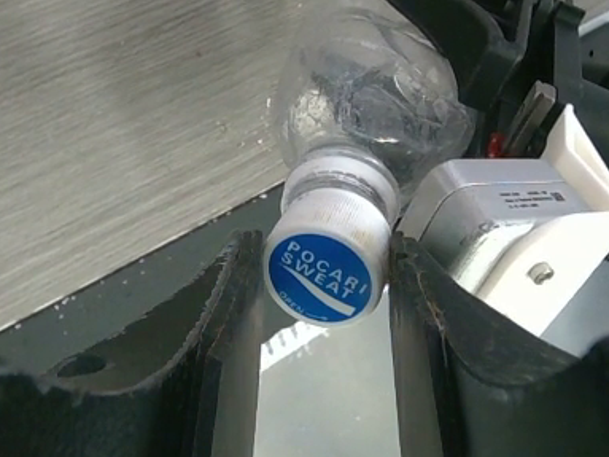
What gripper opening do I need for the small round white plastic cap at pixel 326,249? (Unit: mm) around 26 mm
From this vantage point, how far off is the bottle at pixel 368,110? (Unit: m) around 0.192 m
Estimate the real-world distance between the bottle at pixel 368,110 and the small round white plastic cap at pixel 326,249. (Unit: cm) around 6.9 cm
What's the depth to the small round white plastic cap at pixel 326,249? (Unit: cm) around 13.4 cm
